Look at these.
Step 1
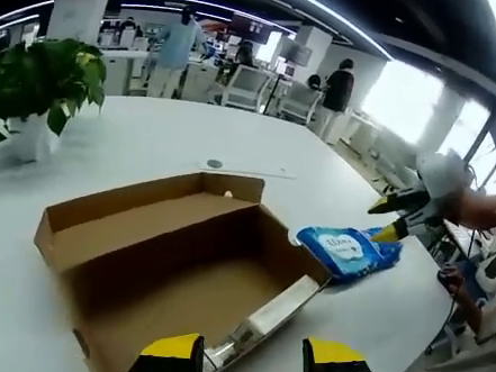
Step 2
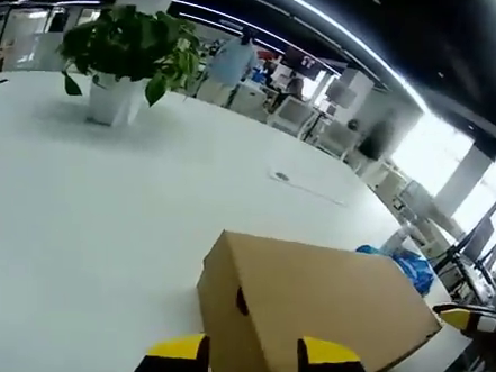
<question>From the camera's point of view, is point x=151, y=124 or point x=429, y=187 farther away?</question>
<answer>point x=429, y=187</answer>
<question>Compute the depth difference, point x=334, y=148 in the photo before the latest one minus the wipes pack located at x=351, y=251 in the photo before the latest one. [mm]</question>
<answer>3320</answer>
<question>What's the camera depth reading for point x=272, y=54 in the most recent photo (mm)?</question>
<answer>5860</answer>
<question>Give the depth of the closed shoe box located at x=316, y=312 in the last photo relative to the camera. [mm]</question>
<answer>168</answer>
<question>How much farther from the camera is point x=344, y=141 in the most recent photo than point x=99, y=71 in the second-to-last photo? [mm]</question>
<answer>2569</answer>
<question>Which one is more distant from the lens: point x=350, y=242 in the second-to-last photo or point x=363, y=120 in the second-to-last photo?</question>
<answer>point x=363, y=120 in the second-to-last photo</answer>
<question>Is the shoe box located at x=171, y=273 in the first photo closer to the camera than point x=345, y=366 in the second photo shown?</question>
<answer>no</answer>
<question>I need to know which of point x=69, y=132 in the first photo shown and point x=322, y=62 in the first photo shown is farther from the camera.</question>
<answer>point x=322, y=62 in the first photo shown</answer>
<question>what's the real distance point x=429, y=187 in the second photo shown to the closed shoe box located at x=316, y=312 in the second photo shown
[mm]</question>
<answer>4689</answer>
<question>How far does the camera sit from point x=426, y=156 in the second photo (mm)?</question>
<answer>3700</answer>
